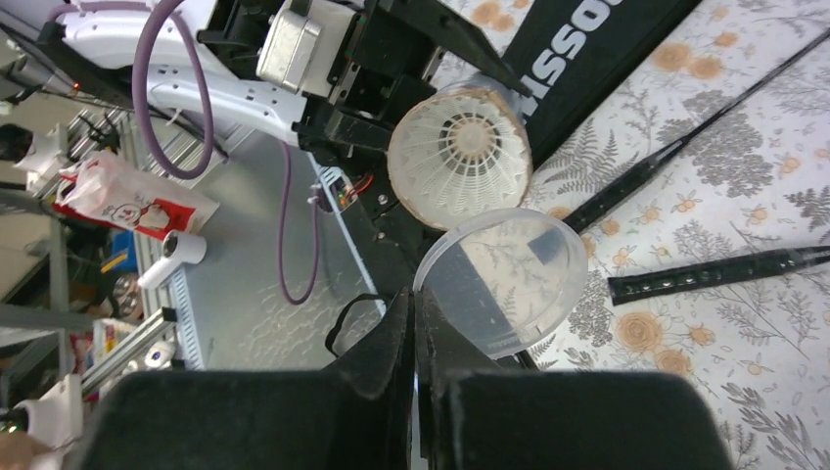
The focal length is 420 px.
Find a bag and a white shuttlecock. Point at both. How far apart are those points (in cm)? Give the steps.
Bag: at (122, 196), depth ≈ 67.4 cm
White shuttlecock: at (459, 162), depth ≈ 20.9 cm
Gap in the image plane ≈ 49.7 cm
Depth gap = 67.4 - 20.9 = 46.5 cm
Total distance = √(gap in the image plane² + depth gap²) = √(49.7² + 46.5²) = 68.1 cm
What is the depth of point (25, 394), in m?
2.27
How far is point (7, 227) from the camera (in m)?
2.48
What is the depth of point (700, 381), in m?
0.40
